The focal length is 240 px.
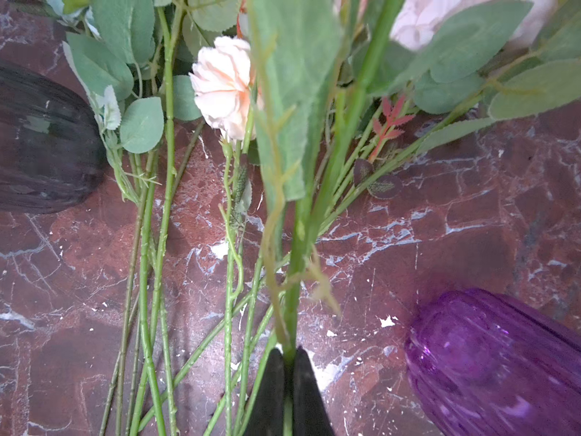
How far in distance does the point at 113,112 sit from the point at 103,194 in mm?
88

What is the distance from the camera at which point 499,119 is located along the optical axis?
0.490 ft

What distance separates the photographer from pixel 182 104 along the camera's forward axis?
0.188 metres

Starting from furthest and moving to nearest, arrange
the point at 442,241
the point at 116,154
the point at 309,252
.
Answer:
the point at 442,241 > the point at 116,154 > the point at 309,252

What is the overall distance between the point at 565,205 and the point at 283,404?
0.923 feet

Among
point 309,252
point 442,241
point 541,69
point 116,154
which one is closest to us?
point 309,252

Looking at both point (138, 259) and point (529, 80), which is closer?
point (529, 80)

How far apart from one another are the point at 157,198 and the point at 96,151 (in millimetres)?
57

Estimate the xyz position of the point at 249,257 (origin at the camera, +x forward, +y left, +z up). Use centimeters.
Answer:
(21.8, 3.7, -3.3)

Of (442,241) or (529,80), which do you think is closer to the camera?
(529,80)

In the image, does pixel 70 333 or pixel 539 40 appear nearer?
pixel 539 40

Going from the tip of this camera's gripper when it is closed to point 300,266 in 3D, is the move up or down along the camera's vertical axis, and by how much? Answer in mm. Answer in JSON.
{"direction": "up", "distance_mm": 38}

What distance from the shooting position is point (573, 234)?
21.2 cm

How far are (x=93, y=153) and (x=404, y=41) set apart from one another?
0.247 m

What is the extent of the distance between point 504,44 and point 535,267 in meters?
0.171

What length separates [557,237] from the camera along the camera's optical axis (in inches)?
8.38

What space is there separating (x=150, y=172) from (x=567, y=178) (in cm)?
34.3

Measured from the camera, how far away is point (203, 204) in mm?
220

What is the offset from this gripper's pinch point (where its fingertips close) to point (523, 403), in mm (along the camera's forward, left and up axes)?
(27, -116, -33)

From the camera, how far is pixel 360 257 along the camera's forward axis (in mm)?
217

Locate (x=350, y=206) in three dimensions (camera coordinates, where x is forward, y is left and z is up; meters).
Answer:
(0.217, -0.052, 0.009)

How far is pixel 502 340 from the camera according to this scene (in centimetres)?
14.4

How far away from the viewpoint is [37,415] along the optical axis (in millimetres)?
224

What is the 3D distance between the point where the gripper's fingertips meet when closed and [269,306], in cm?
12.6

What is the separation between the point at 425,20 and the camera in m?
0.159

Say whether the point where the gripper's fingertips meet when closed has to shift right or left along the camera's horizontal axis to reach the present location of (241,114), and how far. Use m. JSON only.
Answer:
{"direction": "left", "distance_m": 0.031}

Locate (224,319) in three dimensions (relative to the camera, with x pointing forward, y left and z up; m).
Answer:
(0.216, 0.059, -0.084)
